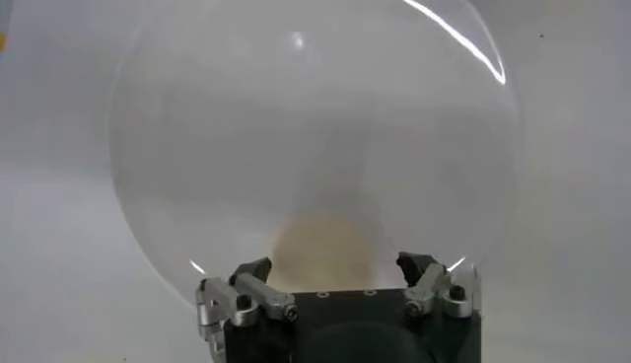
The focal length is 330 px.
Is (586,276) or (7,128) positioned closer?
(7,128)

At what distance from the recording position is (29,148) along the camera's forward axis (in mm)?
256

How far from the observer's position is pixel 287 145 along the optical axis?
26.9cm

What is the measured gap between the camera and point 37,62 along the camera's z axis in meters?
0.256

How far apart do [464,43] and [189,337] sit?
33.4 centimetres

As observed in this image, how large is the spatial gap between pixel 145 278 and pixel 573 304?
368 millimetres

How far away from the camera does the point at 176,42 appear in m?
0.253

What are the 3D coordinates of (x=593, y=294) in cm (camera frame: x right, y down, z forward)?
(24.3, 9.4, 28.4)

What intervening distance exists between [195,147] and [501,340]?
308 millimetres

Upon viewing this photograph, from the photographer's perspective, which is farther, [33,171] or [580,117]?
[580,117]

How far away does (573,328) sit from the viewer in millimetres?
283

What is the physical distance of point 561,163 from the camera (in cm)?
28.4

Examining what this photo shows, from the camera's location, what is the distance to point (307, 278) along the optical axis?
0.262 metres

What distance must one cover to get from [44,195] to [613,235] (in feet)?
1.587

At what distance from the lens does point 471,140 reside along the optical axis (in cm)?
27.5

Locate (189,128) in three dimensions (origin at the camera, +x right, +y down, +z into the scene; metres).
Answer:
(-0.104, -0.048, 0.262)
